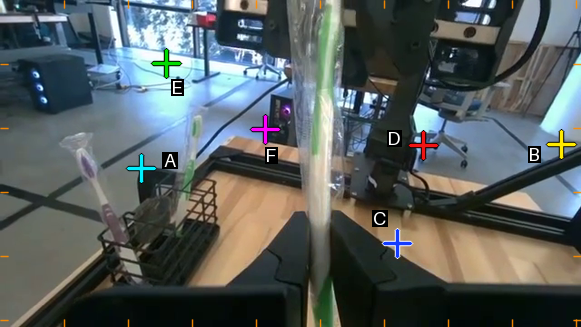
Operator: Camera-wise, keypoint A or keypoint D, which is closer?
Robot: keypoint A
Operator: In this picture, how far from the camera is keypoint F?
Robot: 9.6 ft
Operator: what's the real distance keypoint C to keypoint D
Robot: 8.7 ft
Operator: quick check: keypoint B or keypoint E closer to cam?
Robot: keypoint B
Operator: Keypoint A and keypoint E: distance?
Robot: 10.0 ft
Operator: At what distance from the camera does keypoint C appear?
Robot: 1.6 ft
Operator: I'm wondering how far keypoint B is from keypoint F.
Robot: 11.0 ft
